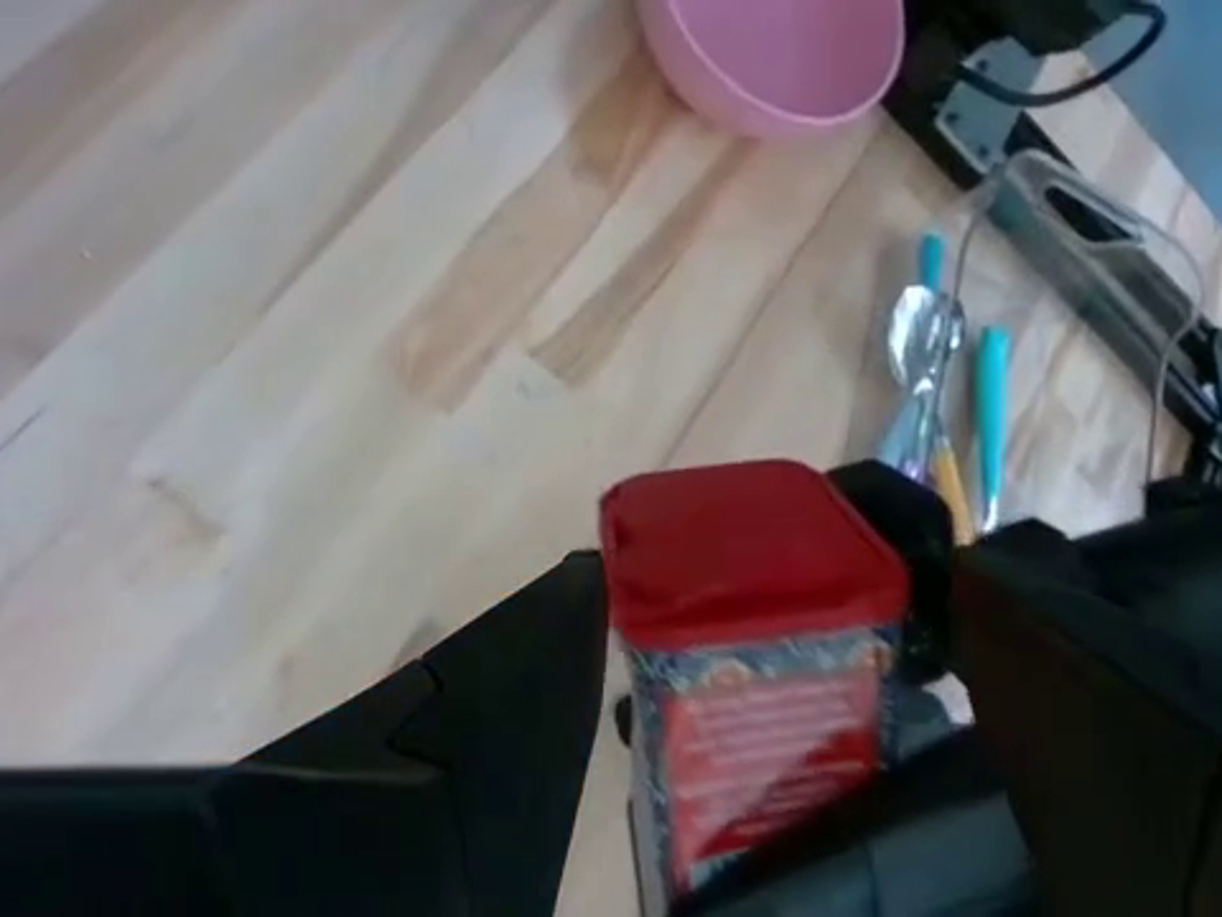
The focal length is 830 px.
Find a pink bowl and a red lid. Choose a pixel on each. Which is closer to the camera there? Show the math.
Pink bowl: at (780, 64), depth ≈ 46.5 cm
Red lid: at (744, 559), depth ≈ 12.9 cm
Comparison: 12.9 < 46.5
Closer to the camera: red lid
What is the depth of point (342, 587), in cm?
35.4
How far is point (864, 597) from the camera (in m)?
0.123
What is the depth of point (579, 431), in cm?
41.2
